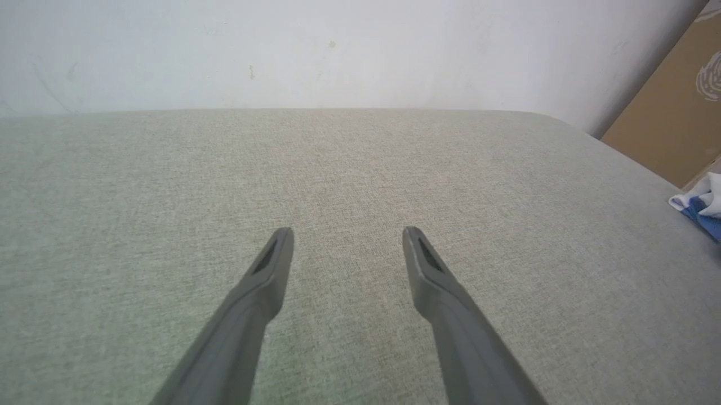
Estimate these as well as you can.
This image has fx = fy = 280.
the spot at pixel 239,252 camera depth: 147 millimetres
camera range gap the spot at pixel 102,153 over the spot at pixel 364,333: 65 millimetres
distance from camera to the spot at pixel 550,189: 255 millimetres
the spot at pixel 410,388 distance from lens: 117 millimetres
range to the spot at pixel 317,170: 213 millimetres
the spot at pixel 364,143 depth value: 261 millimetres
